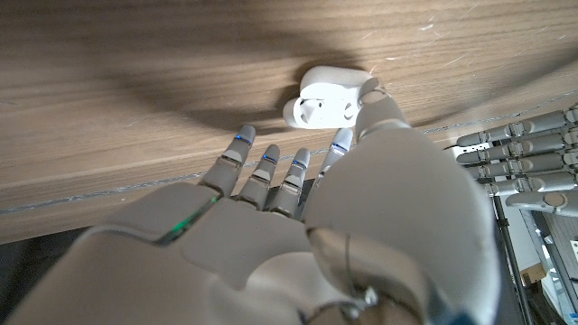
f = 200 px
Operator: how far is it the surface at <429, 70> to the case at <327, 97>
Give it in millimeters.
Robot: approx 101mm
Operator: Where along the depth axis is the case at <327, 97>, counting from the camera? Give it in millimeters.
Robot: Approximately 131mm.
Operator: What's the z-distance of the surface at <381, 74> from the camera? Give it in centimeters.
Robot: Maybe 15.3cm.
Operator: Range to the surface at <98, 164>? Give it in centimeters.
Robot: Its depth is about 18.7cm.
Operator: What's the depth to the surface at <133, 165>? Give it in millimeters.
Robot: Roughly 206mm from the viewpoint.
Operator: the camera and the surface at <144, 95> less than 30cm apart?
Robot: Yep.
